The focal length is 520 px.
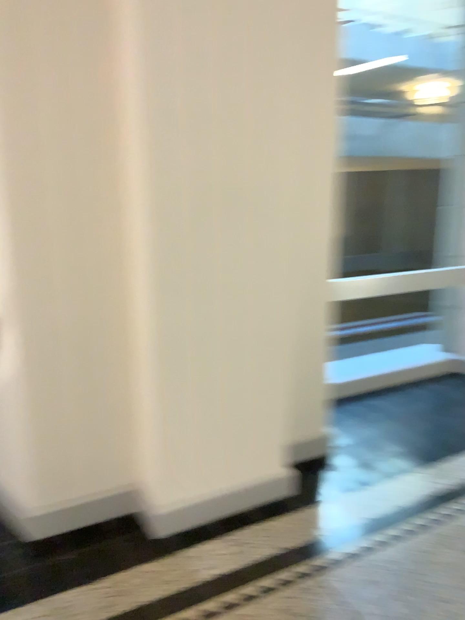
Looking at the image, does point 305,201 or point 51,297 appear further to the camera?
point 305,201

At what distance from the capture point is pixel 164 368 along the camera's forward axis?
7.07ft

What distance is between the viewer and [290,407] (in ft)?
9.21

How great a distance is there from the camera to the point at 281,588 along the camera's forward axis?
195cm

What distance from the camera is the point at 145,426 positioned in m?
2.20

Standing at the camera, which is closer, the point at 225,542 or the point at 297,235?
the point at 225,542

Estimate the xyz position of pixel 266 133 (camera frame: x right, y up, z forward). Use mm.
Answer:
(138, 735, 2172)

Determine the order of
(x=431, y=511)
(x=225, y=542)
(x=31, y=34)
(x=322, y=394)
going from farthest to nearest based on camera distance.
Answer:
(x=322, y=394), (x=431, y=511), (x=225, y=542), (x=31, y=34)

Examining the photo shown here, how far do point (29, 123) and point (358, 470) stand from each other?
2.27 metres

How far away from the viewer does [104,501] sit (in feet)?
7.79

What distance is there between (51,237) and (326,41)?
169 cm

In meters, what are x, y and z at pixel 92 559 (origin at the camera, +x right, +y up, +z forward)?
(-0.58, -1.02, 2.11)

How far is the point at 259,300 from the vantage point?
2.31 metres

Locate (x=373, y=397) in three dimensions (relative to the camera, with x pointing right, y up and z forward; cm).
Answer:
(101, -64, 373)

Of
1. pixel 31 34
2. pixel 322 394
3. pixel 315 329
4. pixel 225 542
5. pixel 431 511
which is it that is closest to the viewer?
pixel 31 34

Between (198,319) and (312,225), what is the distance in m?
0.91

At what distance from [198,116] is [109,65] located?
0.42m

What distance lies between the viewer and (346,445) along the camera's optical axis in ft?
9.96

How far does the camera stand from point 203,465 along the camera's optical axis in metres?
2.34

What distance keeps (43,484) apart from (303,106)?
2117 mm

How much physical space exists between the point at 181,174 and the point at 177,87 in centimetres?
32

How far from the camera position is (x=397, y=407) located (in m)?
3.58

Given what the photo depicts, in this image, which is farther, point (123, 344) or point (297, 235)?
point (297, 235)
